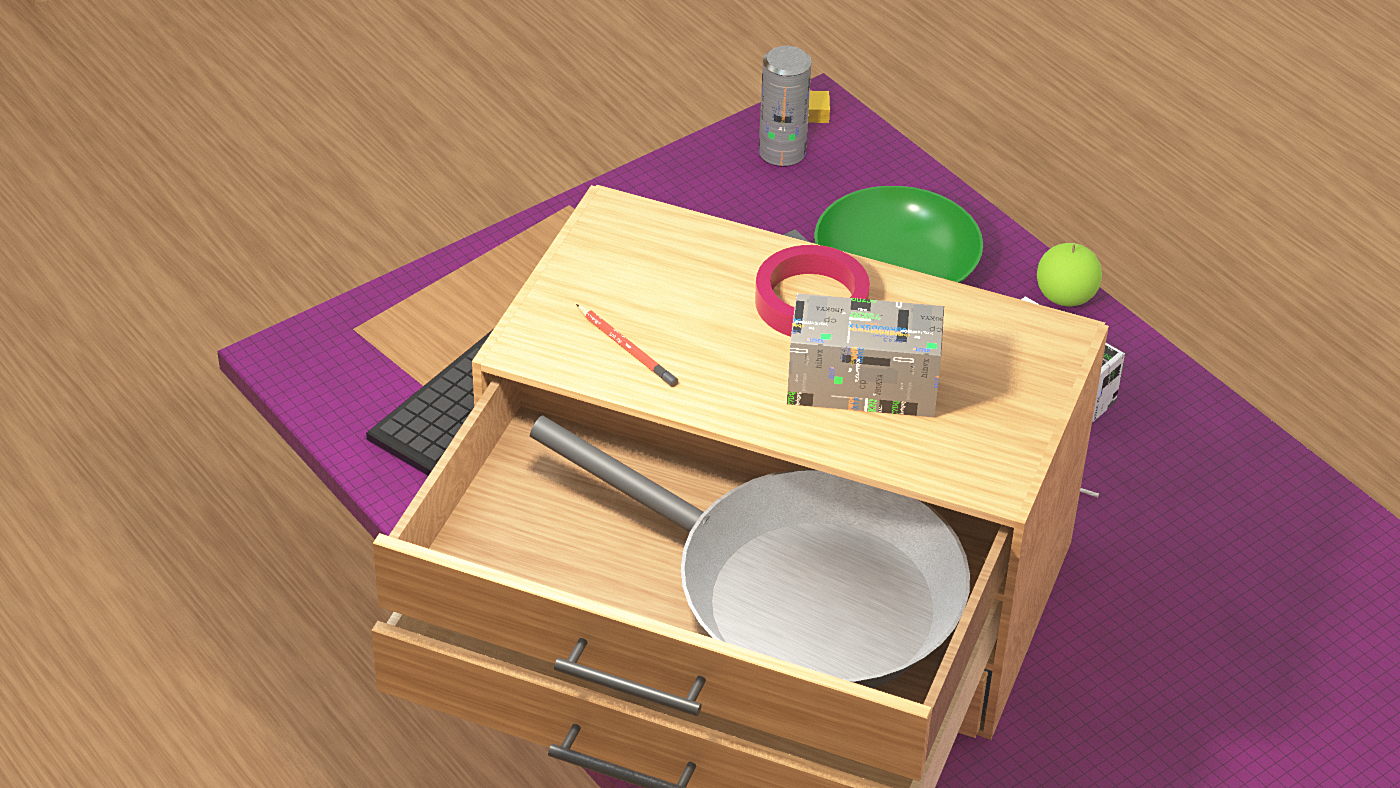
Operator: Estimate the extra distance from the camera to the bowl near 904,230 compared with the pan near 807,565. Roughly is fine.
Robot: 0.6 m
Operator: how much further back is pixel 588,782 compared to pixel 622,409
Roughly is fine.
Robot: 0.8 m
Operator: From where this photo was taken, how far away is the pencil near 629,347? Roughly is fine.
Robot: 2.3 m
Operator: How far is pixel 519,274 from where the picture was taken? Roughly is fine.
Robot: 2.8 m
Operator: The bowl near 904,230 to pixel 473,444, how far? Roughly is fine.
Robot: 0.7 m
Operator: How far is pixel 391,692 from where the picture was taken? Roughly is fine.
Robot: 2.3 m
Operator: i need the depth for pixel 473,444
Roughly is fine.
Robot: 2.3 m
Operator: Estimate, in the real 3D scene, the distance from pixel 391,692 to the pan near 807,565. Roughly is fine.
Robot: 0.4 m
